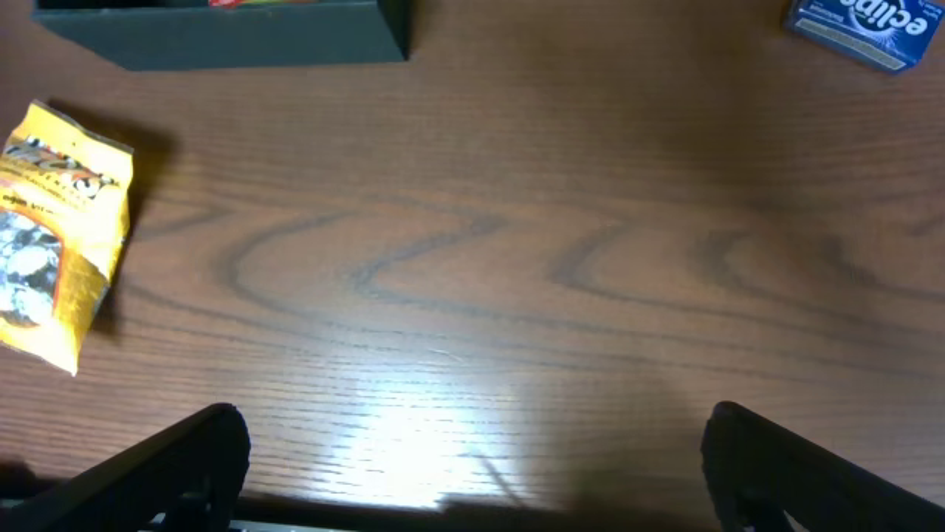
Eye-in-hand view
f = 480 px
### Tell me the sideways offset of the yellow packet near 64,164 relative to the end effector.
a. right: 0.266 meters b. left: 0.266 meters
b

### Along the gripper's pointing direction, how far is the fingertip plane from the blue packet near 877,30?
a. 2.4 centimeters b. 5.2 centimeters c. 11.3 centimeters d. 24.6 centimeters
d

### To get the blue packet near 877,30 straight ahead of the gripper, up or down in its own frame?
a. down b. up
b

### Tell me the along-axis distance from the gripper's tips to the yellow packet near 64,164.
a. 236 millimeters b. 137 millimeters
a

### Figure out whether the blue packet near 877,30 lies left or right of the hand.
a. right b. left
a

